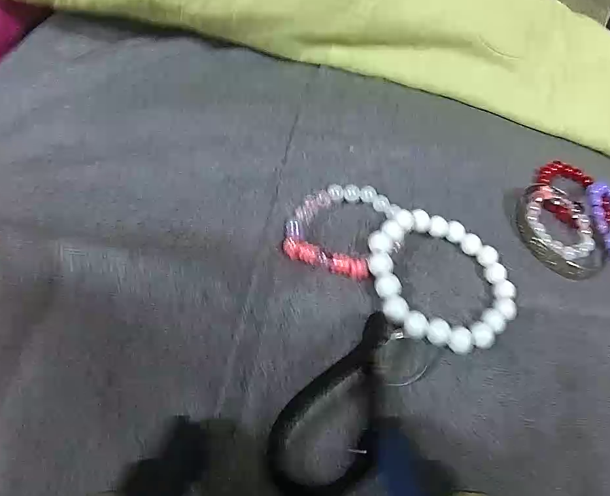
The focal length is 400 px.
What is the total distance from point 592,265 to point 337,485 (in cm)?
18.2

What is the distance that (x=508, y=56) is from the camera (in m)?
0.279

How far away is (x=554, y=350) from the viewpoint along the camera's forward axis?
0.475 feet

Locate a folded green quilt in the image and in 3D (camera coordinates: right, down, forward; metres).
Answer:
(317, 5), at (0.011, -0.179, 0.256)

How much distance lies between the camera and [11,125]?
0.215 m

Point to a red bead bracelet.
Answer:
[567,171]

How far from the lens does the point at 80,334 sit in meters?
0.127

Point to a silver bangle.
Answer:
(554, 239)

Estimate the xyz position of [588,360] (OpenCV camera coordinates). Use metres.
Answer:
(0.129, 0.043, 0.143)

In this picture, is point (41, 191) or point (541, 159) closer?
point (41, 191)

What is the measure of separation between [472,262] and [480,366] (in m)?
0.052

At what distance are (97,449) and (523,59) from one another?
386mm

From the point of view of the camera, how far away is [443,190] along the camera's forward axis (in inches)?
8.00

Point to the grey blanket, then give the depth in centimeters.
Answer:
(152, 149), 20.0 centimeters

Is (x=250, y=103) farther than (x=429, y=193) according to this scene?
Yes

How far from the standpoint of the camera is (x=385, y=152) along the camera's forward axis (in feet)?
0.716

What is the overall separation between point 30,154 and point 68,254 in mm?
98

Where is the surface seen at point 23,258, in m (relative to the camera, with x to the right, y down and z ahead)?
(-0.122, -0.001, 0.146)

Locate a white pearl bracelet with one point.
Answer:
[444, 280]

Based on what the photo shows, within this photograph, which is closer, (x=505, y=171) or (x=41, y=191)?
(x=41, y=191)

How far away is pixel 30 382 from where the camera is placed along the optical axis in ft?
0.366

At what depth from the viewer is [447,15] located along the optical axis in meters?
0.264
